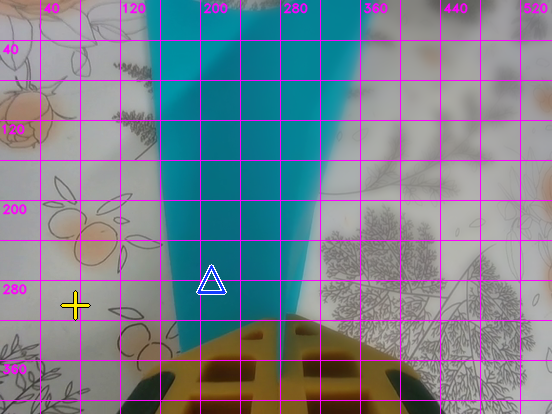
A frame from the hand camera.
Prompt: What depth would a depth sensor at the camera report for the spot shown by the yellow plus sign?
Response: 9.2 centimeters.

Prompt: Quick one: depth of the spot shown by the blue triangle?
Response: 10.3 centimeters.

